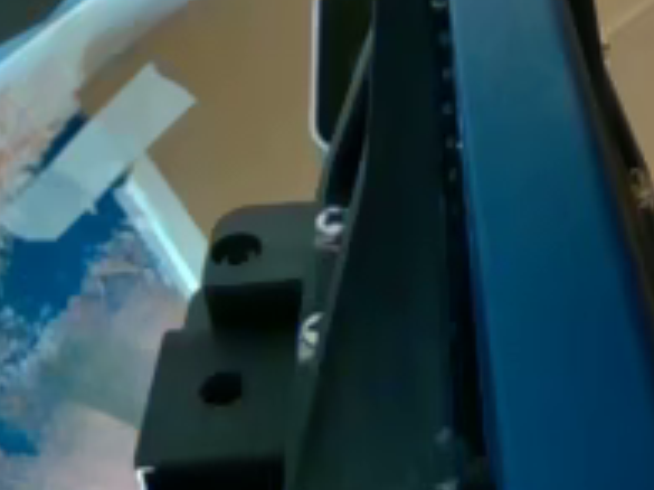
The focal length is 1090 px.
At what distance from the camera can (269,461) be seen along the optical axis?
0.532 ft

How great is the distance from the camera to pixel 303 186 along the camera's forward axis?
882 mm

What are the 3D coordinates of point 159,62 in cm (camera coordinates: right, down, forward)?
(-13.1, -15.0, 91.4)

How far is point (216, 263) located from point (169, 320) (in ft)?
2.48

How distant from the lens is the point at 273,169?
888 millimetres

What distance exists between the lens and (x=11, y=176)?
0.96 m

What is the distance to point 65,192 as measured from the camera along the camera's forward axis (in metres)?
0.95

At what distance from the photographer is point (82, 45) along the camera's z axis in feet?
3.07

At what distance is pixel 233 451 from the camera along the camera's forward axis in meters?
0.17

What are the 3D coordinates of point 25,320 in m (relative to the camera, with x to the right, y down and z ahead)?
(-0.238, 0.058, 0.971)

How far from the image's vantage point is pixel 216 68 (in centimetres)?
89.8

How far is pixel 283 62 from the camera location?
2.885 feet

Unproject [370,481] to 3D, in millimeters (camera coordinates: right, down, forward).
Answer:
(5, 26, 124)
